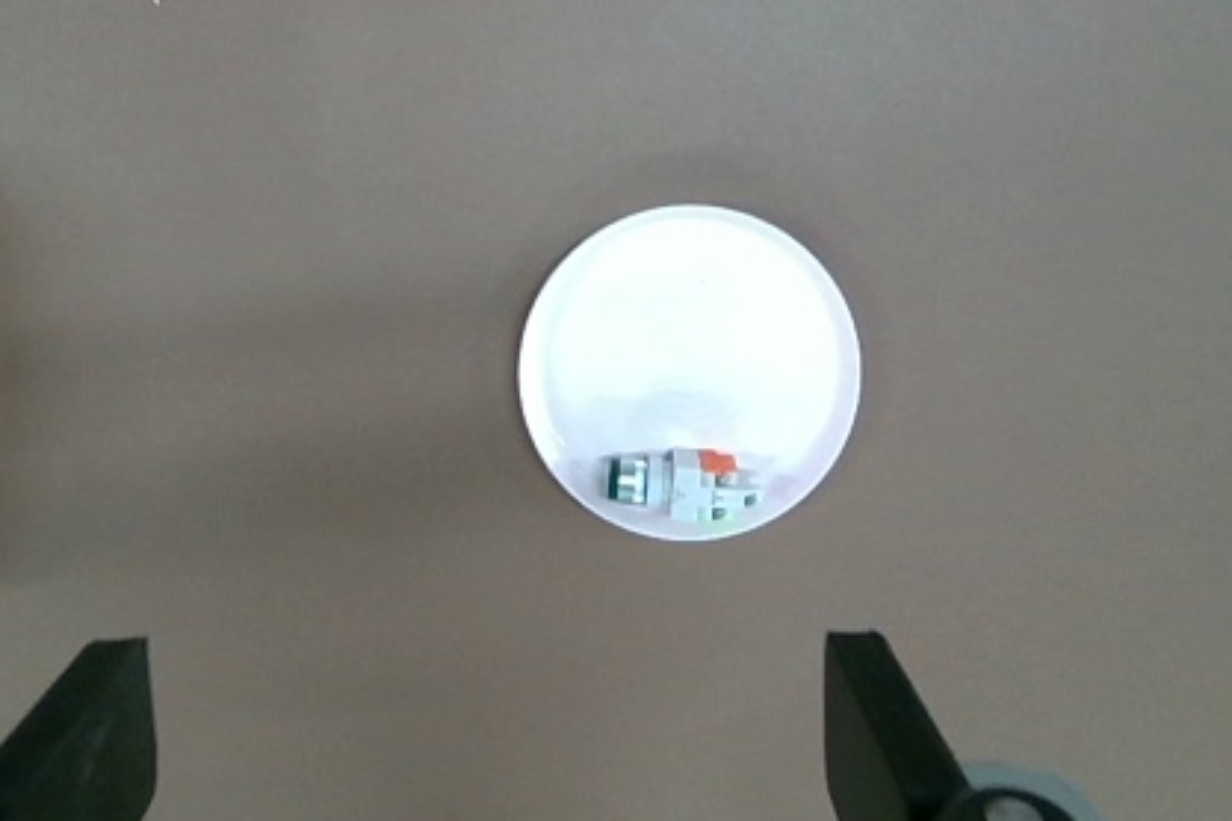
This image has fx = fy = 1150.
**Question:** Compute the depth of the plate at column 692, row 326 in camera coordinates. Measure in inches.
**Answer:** About 24.8 inches.

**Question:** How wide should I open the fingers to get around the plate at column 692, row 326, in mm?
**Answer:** I'd put it at 184 millimetres.

